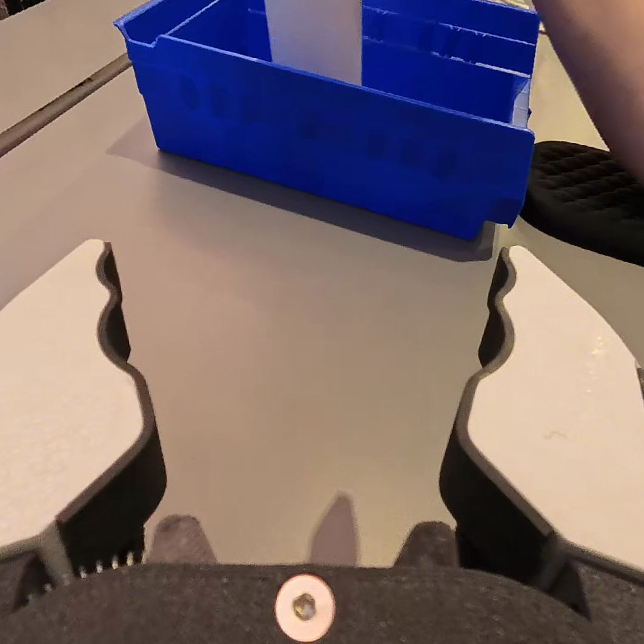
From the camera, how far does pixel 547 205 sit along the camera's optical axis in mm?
372

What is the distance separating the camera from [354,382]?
0.281m

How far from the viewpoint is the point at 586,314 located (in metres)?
0.099

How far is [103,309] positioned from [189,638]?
63 millimetres

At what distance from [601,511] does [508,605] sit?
0.072ft

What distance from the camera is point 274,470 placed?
0.812 feet

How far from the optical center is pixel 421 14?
0.412 m

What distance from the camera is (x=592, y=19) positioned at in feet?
1.077

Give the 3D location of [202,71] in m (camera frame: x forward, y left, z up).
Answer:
(0.310, 0.081, 0.171)

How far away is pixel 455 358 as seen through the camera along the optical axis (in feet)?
0.982

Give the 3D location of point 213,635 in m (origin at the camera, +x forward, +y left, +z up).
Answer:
(0.051, 0.011, -0.030)

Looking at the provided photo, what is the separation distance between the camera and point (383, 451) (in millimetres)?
260

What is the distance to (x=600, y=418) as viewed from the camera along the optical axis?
0.079m

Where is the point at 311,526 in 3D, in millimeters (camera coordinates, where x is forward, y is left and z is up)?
(235, 5, -90)
